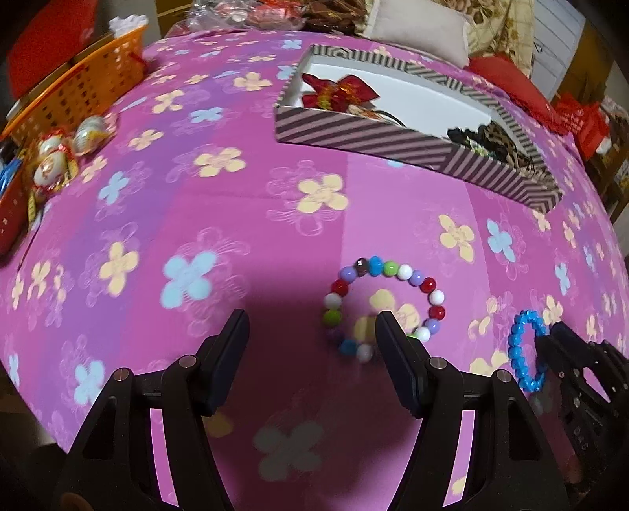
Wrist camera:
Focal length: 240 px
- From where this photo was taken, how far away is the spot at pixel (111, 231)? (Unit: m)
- 0.144 m
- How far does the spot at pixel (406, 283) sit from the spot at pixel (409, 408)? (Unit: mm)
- 86 mm
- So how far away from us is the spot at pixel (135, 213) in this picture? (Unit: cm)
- 15.2 cm
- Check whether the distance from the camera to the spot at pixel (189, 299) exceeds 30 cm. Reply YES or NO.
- NO
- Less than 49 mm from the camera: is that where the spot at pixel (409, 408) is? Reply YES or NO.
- NO
